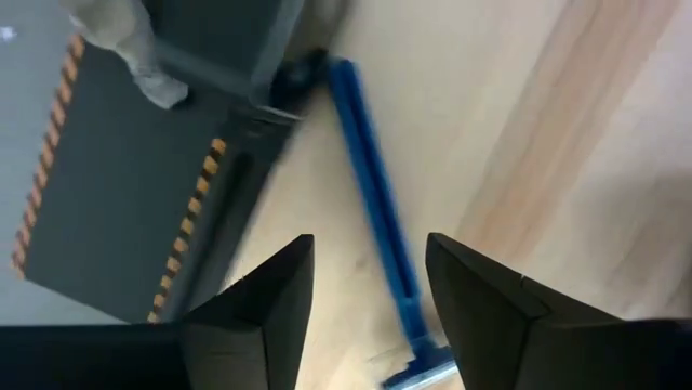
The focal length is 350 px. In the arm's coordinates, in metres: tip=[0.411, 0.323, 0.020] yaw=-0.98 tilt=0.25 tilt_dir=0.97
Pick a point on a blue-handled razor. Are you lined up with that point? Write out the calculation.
Blue-handled razor: pixel (378, 233)
Where the gripper would land: (379, 245)
Error right in the image: about -0.001 m
Error up in the image: about 0.004 m
Image right, in the arm's axes = (cos(yaw), sin(yaw)) = (cos(-0.98), sin(-0.98)) = (0.557, -0.830)
Image up, in the arm's axes = (-sin(yaw), cos(yaw)) = (0.830, 0.557)
Move = error right * image right + error up * image up = -0.001 * (0.557, -0.830) + 0.004 * (0.830, 0.557) = (0.003, 0.003) m
Target = tip + move = (0.411, 0.323) + (0.003, 0.003) = (0.414, 0.326) m
Length of the move = sqrt(0.003^2 + 0.003^2) = 0.004 m
Lined up (within 0.02 m)? 0.004 < 0.02, so yes
